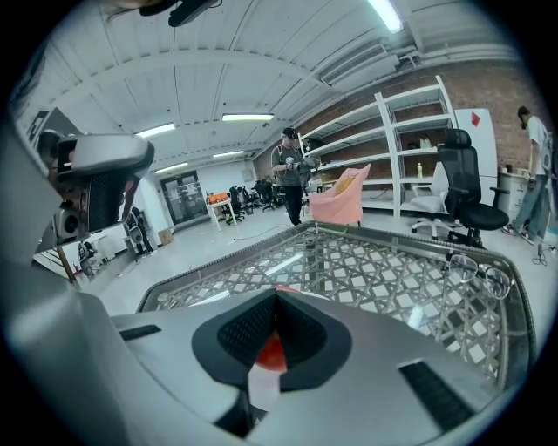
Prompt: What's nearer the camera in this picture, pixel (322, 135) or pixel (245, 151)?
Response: pixel (322, 135)

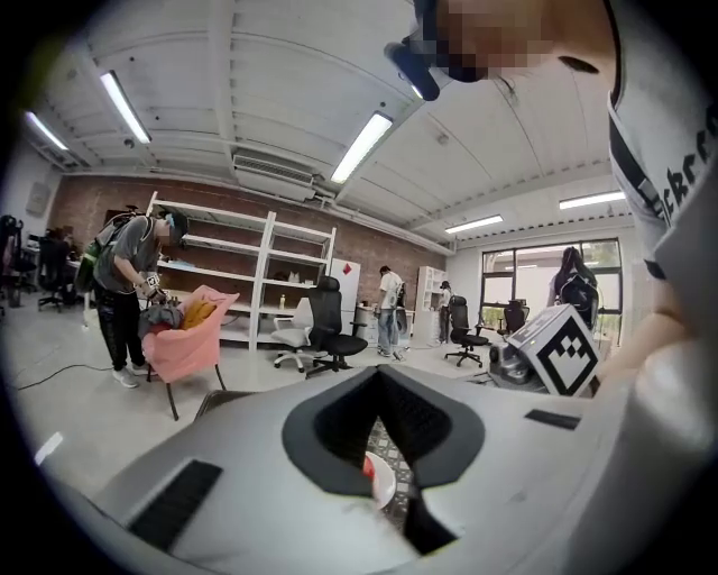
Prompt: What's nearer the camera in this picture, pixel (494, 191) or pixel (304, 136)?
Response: pixel (304, 136)

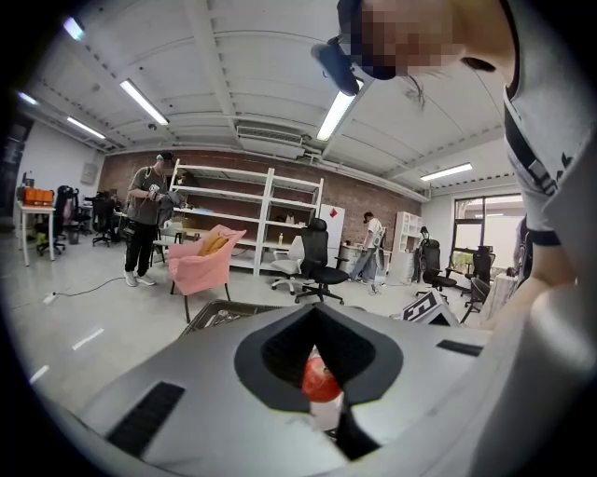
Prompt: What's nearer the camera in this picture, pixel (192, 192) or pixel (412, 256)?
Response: pixel (192, 192)

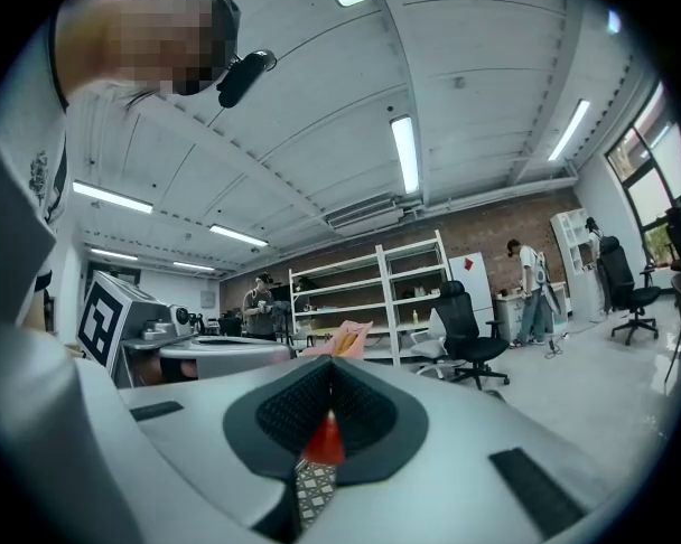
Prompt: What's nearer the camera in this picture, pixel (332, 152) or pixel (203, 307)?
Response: pixel (332, 152)

